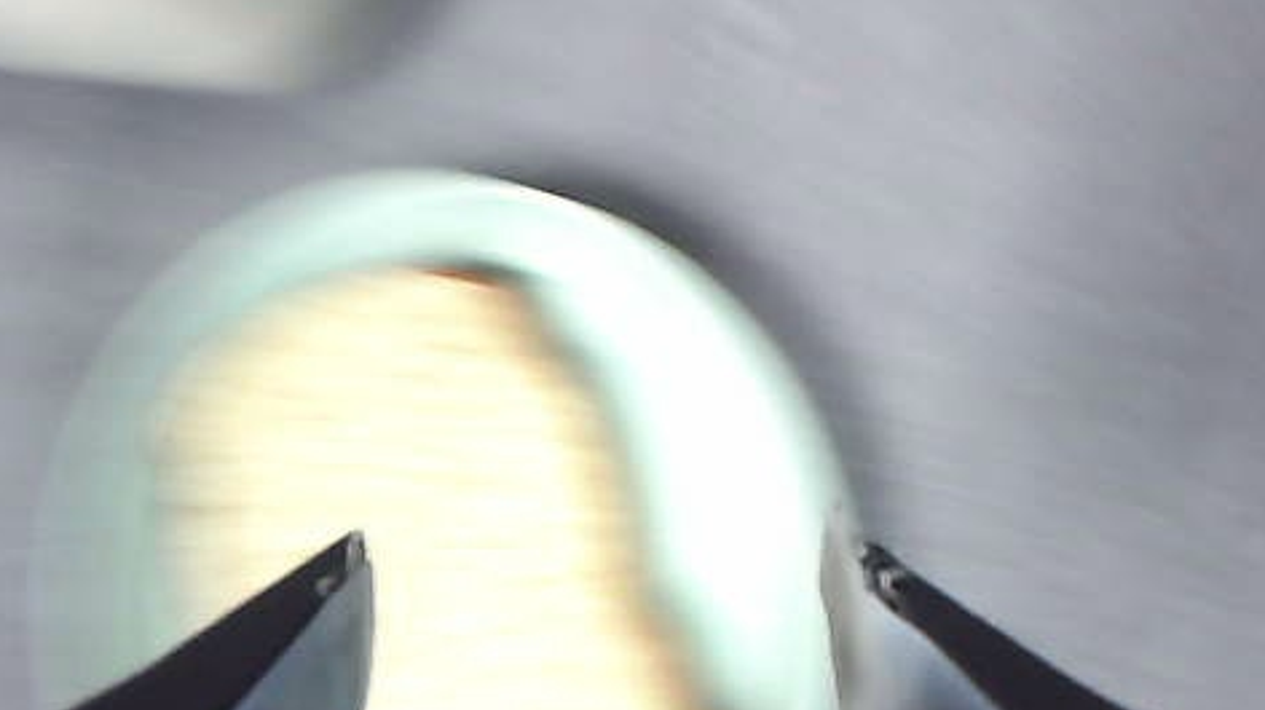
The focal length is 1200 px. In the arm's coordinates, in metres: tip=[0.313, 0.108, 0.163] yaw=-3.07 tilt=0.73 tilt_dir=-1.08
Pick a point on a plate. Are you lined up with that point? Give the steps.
Plate: pixel (773, 470)
Going straight down, the gripper lands at: (832, 625)
Offset right in the image ≈ -0.010 m
Offset up in the image ≈ 0.033 m
Image right, in the arm's axes = (cos(yaw), sin(yaw)) = (cos(-3.07), sin(-3.07)) = (-0.997, -0.072)
Image up, in the arm's axes = (-sin(yaw), cos(yaw)) = (0.072, -0.997)
Move = offset right × image right + offset up × image up = -0.010 × (-0.997, -0.072) + 0.033 × (0.072, -0.997) = (0.012, -0.032) m
Target = tip + move = (0.313, 0.108) + (0.012, -0.032) = (0.325, 0.076) m
Distance to move = √(0.012² + (-0.032)²) = 0.034 m
Lined up (within 0.02 m)? 0.034 ≥ 0.02, so no
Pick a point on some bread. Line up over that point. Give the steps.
Bread: pixel (422, 550)
Going straight down, the gripper lands at: (832, 625)
Offset right in the image ≈ -0.094 m
Offset up in the image ≈ 0.017 m
Image right, in the arm's axes = (cos(yaw), sin(yaw)) = (cos(-3.07), sin(-3.07)) = (-0.997, -0.072)
Image up, in the arm's axes = (-sin(yaw), cos(yaw)) = (0.072, -0.997)
Move = offset right × image right + offset up × image up = -0.094 × (-0.997, -0.072) + 0.017 × (0.072, -0.997) = (0.095, -0.010) m
Target = tip + move = (0.313, 0.108) + (0.095, -0.010) = (0.408, 0.098) m
Distance to move = √(0.095² + (-0.010)²) = 0.096 m
Lined up already (within 0.02 m)? 0.096 ≥ 0.02, so no
